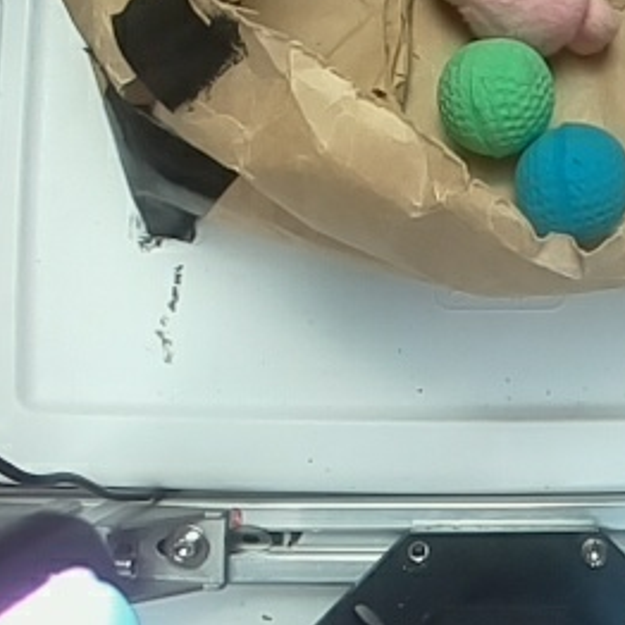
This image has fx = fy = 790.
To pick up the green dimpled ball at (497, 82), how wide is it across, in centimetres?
approximately 3.9 centimetres
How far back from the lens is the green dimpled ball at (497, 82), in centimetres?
approximately 26.6 centimetres
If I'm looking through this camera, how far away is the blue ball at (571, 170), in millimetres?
approximately 265 millimetres
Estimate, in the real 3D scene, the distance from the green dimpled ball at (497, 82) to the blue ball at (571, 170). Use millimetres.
approximately 39 millimetres
